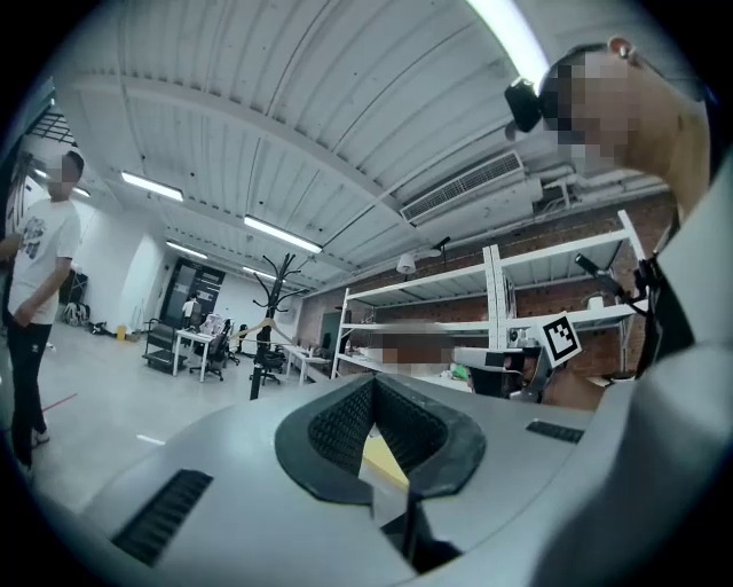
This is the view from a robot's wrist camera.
(1) The spot at 325,317 and the spot at 363,172: which of them is farther from the lens?
Solution: The spot at 325,317.
(2) depth of the coat rack at 274,295
Solution: ~3.5 feet.
(3) By how much does the camera's distance to the spot at 296,228 exceed its distance to the spot at 436,267?
Solution: ~1.9 feet.
(4) Has the spot at 474,155 got more than 9.2 feet of space between it and the camera? Answer yes or no.
Solution: No.
(5) Of the spot at 378,255 and the spot at 375,182, which sits deeper in the scene?
Solution: The spot at 378,255.
(6) Measure the coat rack at 274,295 to the spot at 378,255, straight line.
Solution: ~8.3 feet.
